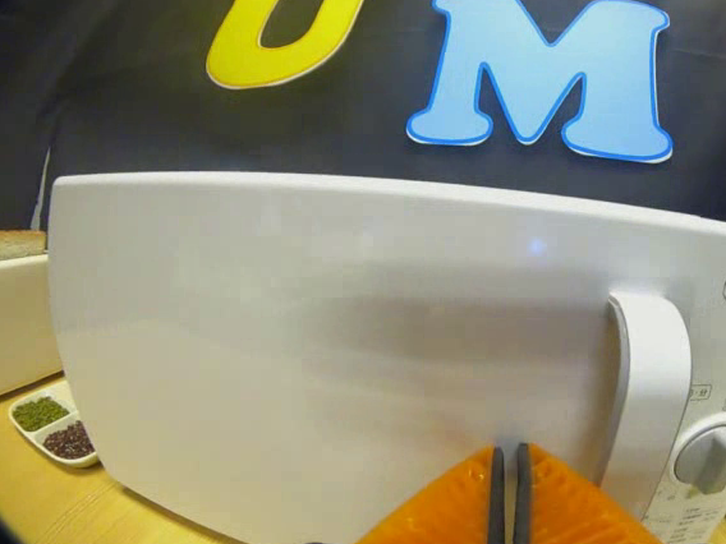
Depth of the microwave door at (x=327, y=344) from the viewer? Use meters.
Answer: 0.143 metres
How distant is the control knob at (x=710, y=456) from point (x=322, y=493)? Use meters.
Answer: 0.163 metres
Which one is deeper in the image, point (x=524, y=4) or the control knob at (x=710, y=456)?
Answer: Point (x=524, y=4)
